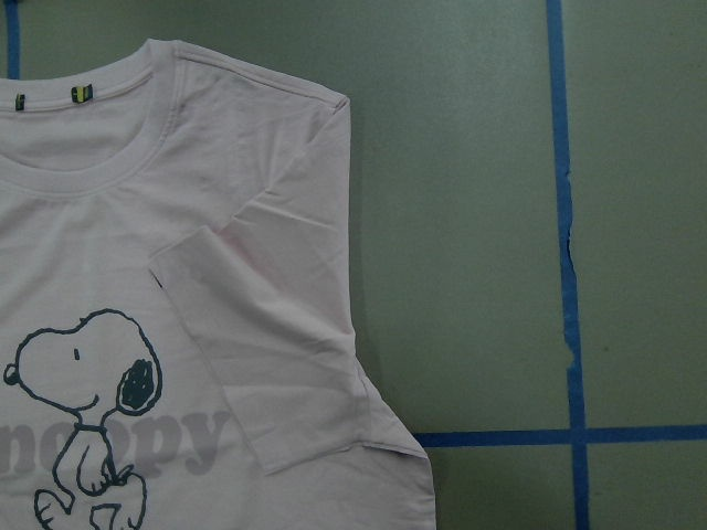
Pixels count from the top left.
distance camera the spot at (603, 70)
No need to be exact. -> It's roughly 14 inches from the lens.
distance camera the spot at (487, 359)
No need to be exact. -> It's roughly 14 inches from the lens.
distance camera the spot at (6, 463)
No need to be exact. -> It's roughly 15 inches from the lens.
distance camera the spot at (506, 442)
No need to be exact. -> It's roughly 14 inches from the lens.
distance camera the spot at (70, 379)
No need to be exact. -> It's roughly 15 inches from the lens.
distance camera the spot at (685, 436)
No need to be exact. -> It's roughly 13 inches from the lens.
